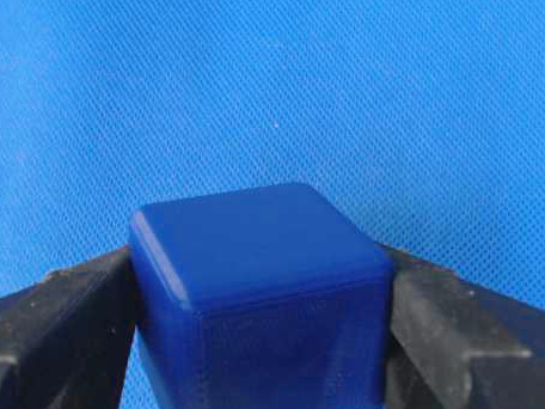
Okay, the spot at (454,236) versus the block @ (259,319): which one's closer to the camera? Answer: The block @ (259,319).
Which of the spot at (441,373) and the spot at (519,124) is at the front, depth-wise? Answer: The spot at (441,373).
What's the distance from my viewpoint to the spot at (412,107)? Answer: Around 208 mm.
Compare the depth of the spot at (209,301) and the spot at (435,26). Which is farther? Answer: The spot at (435,26).
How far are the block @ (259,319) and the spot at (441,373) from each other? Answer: Around 31 mm.
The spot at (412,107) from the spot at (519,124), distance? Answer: Around 28 mm.
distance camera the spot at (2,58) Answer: Around 215 mm.
